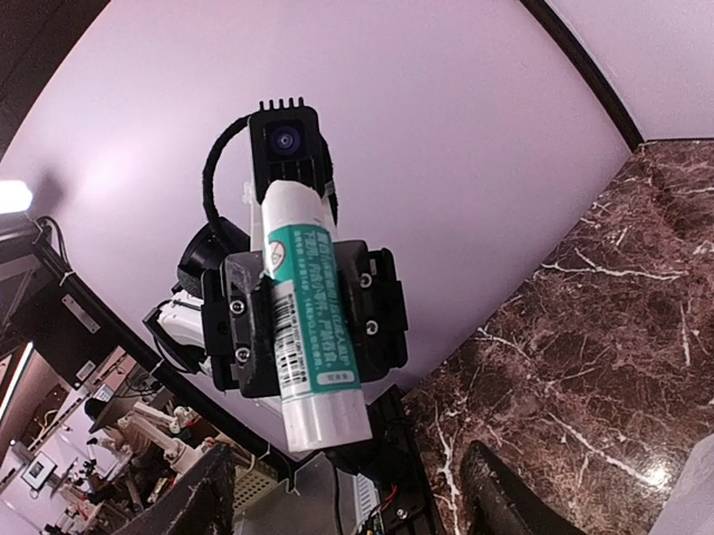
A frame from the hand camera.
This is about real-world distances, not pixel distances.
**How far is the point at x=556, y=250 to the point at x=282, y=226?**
about 0.630 m

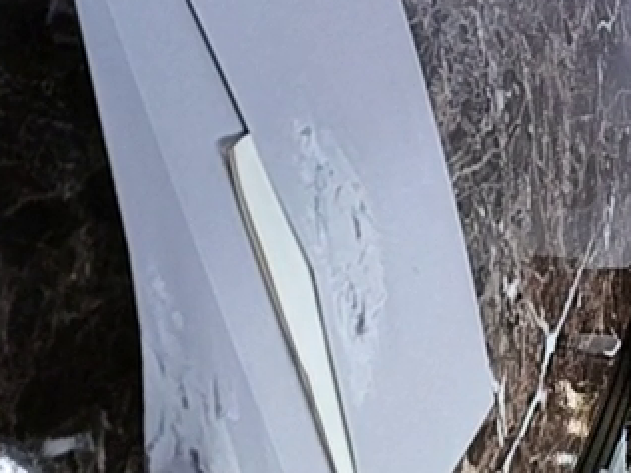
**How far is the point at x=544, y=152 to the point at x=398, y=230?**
about 0.157 m

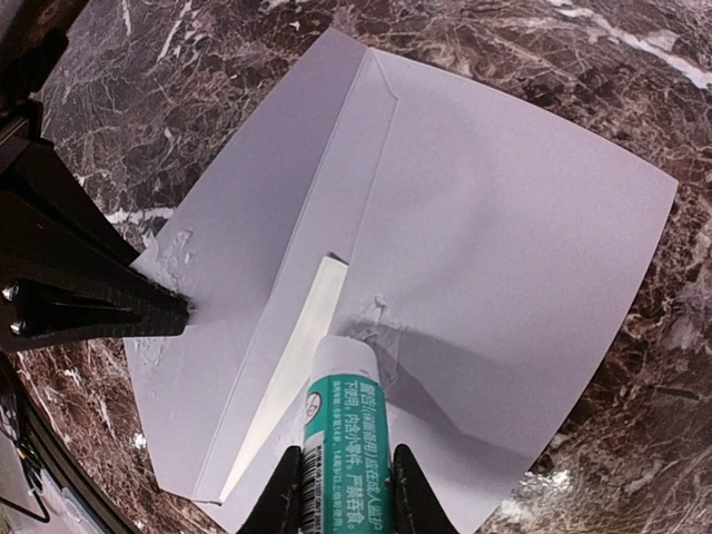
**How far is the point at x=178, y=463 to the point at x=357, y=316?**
about 0.132 m

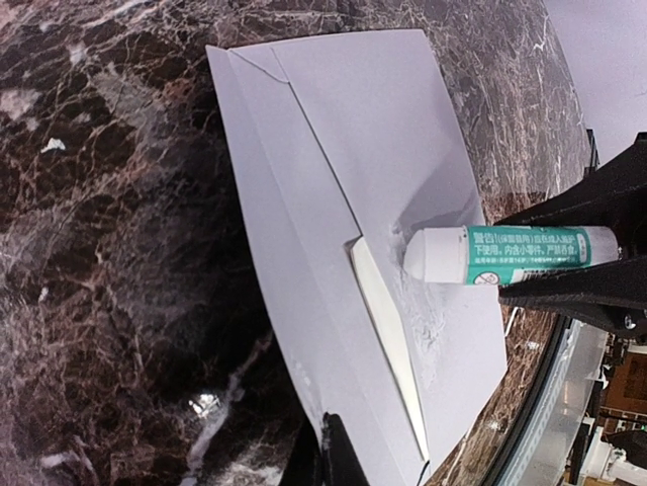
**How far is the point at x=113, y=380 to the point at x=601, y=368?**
about 0.965 m

